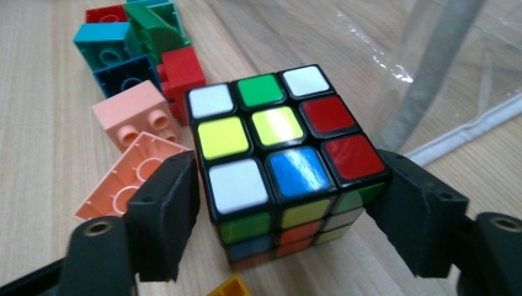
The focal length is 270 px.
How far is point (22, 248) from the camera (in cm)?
12.4
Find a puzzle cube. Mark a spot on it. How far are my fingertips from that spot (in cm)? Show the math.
Where the fingertips would meet: at (281, 163), depth ≈ 11.2 cm
Puzzle cube: at (294, 170), depth ≈ 7.3 cm
Forward = object depth − fingertip depth = 7.3 − 11.2 = -3.9 cm
Right of the fingertips ≈ 0.0 cm
Down from the fingertips ≈ 0.0 cm
Distance = √(forward² + right² + down²) = √((-3.9)² + 0.0² + 0.0²) = 3.9 cm
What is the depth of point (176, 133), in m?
0.154
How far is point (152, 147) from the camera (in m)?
0.129
